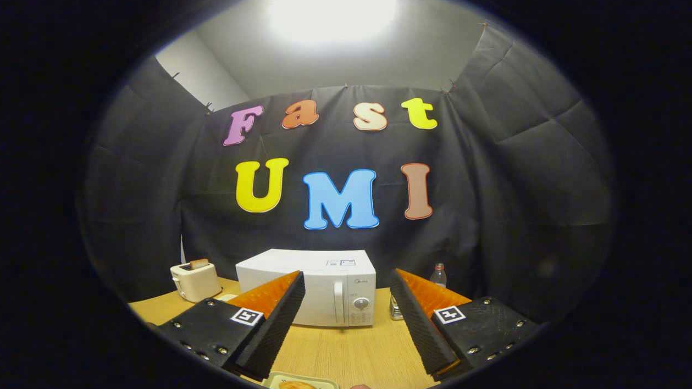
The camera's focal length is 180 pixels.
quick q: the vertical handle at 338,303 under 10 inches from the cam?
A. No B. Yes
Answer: A.
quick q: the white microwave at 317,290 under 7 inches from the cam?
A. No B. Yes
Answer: A.
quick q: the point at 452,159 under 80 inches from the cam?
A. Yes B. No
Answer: A.
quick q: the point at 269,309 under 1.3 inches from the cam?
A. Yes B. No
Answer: B.
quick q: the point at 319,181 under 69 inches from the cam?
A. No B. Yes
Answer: B.
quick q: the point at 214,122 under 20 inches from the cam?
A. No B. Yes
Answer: A.
